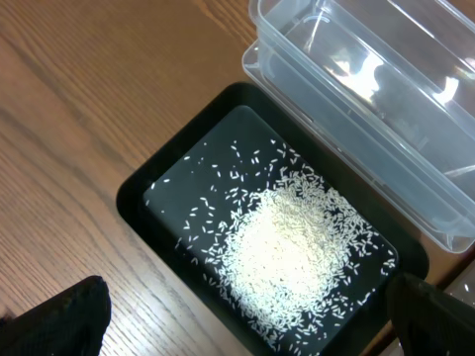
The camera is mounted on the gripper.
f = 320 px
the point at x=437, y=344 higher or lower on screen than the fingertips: lower
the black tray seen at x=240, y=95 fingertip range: 0.292 metres
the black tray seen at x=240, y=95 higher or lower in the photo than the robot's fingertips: higher
